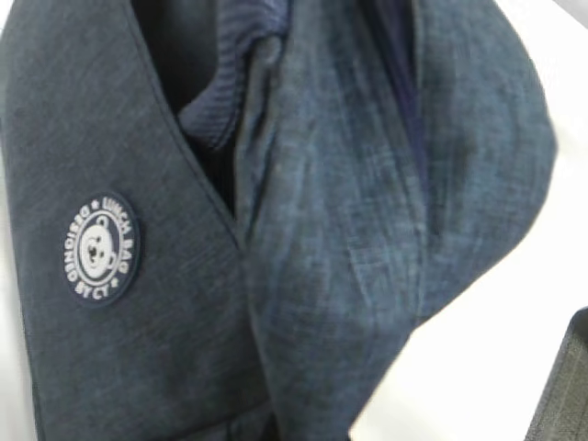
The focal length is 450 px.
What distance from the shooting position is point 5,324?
0.180m

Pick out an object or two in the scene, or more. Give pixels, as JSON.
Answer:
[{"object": "round bear logo badge", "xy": [100, 248]}]
